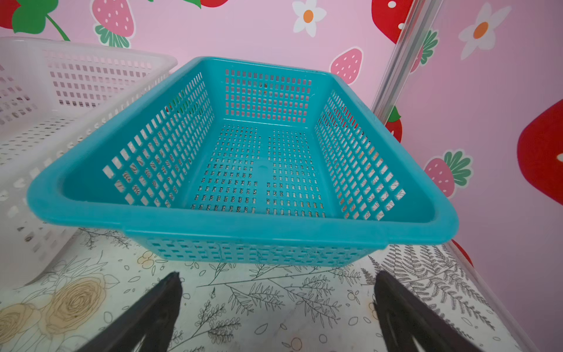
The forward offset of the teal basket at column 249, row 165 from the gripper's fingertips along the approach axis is 22cm.
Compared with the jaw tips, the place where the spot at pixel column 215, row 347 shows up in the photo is lower.
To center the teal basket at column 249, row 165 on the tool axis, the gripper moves 4cm to the left and 4cm down.
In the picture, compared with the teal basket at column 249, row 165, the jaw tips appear lower.
